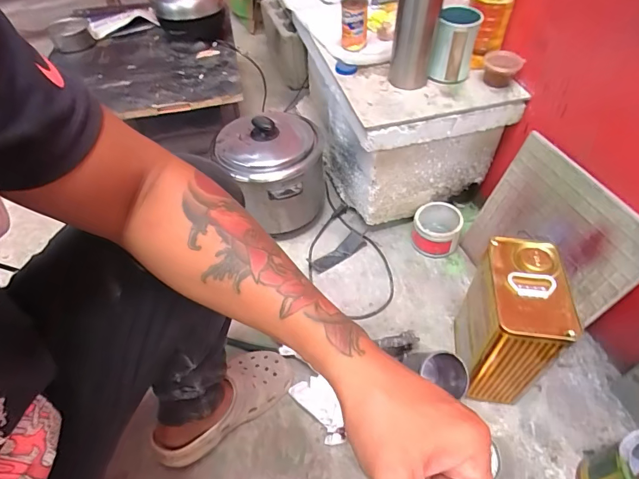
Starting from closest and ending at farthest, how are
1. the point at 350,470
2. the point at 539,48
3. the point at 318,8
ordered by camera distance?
the point at 350,470
the point at 539,48
the point at 318,8

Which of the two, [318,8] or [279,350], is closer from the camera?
[279,350]

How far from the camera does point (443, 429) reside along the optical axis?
0.755 ft

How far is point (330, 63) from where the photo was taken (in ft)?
2.728

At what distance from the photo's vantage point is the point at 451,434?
22.9 cm

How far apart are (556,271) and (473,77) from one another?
16.39 inches

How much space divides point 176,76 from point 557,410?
1.039 m

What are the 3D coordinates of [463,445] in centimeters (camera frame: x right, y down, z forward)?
(8.2, 11.7, 22.7)

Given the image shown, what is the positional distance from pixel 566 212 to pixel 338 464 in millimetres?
569

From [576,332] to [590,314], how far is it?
17.5 centimetres

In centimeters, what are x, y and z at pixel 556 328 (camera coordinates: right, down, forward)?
(31.0, 11.7, 52.3)

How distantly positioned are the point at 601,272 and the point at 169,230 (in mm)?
666

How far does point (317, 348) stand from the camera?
0.867ft

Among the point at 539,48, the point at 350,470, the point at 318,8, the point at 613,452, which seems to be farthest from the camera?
the point at 318,8

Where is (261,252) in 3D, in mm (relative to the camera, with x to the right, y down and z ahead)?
(-42, 10, 291)

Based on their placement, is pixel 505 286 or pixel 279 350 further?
pixel 279 350

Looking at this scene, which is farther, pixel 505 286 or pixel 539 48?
pixel 539 48

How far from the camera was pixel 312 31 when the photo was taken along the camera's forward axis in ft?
2.920

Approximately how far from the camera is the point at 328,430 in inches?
26.28

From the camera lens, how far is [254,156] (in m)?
0.858

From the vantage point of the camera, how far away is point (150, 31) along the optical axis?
108.3cm

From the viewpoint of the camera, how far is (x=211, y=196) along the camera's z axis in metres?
0.303

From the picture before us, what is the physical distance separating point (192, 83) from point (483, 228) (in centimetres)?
73.3
